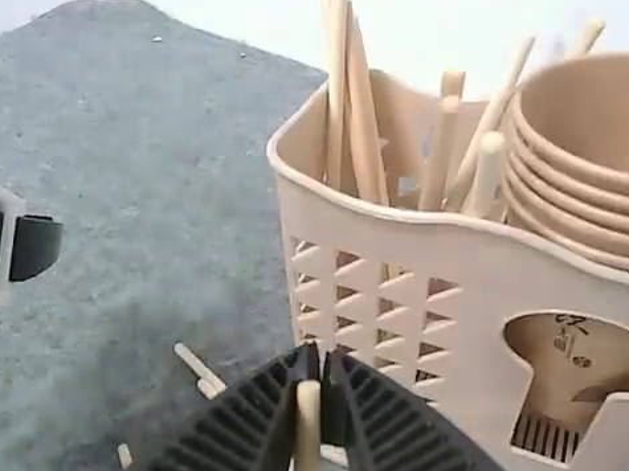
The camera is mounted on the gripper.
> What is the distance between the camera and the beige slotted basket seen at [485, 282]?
Estimated at 19.4 centimeters.
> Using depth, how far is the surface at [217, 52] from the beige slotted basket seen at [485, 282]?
Around 42.8 centimeters, point to point.
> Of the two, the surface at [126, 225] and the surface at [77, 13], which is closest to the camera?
The nearer one is the surface at [126, 225].
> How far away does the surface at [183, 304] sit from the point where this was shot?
Roughly 34.0 centimeters from the viewpoint.
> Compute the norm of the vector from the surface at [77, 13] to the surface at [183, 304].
42.3 centimeters
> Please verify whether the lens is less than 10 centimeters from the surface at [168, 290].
no
